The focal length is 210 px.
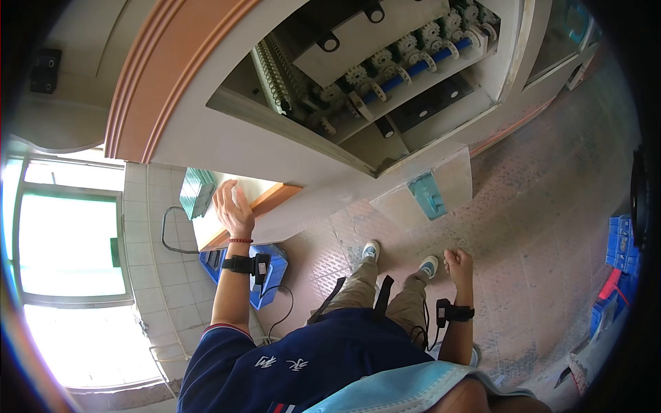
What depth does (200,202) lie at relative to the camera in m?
0.495

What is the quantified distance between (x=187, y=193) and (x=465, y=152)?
3.101 ft

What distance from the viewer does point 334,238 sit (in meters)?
1.488

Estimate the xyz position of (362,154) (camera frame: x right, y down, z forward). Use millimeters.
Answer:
(115, -137, 633)

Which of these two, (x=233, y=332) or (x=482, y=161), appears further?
(x=482, y=161)

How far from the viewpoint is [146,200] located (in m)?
1.475

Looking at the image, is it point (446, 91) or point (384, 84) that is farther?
point (446, 91)

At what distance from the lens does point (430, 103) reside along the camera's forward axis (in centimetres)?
54.9

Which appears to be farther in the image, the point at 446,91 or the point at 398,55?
the point at 446,91

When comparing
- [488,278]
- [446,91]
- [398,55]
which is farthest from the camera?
[488,278]

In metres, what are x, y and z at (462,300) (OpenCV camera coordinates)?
(0.312, 0.230, 0.364)

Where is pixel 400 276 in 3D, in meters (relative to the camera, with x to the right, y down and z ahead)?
(0.483, 0.493, 1.226)

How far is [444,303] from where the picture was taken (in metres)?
0.397

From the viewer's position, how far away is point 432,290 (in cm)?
112.7

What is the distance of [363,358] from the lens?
0.202 metres

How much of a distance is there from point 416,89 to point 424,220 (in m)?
0.919

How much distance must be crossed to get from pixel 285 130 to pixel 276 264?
1.315 metres

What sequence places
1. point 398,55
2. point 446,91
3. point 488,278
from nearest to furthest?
point 398,55
point 446,91
point 488,278

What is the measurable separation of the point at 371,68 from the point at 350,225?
44.01 inches

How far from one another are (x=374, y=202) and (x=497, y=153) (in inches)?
35.37

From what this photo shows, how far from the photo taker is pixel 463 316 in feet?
1.126

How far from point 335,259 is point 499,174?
4.074ft

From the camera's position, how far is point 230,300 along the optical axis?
1.167ft
